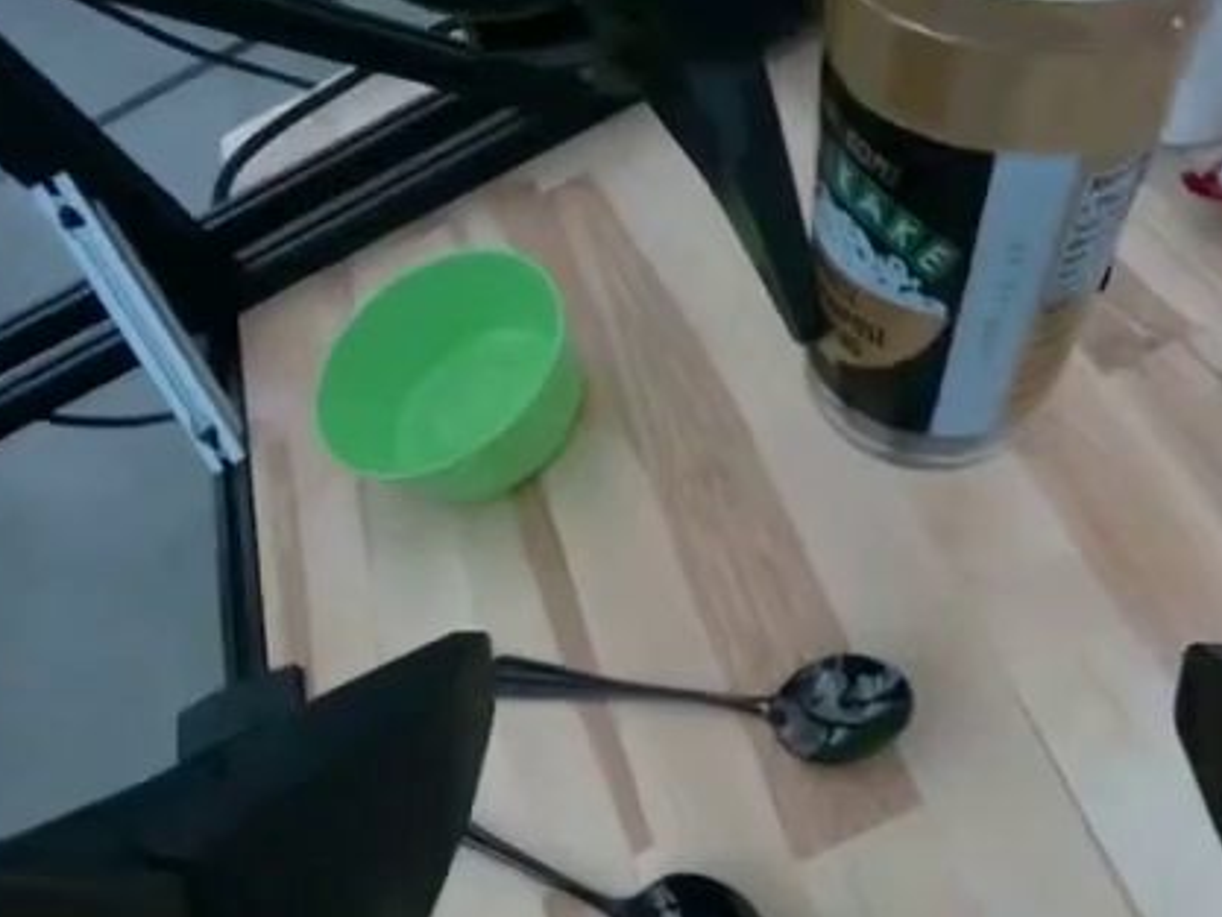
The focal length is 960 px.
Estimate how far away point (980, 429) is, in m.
0.20
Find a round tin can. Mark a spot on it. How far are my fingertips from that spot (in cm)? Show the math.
Where the fingertips would meet: at (846, 680), depth ≈ 10.9 cm
Round tin can: at (997, 89), depth ≈ 13.5 cm
Ahead = object depth - fingertip depth = 13.5 - 10.9 = 2.6 cm
Right of the fingertips ≈ 2.4 cm
Down from the fingertips ≈ -8.0 cm
Distance = √(ahead² + right² + down²) = √(2.6² + 2.4² + (-8.0)²) = 8.7 cm
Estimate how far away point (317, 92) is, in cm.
60.8
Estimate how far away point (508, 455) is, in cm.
39.3
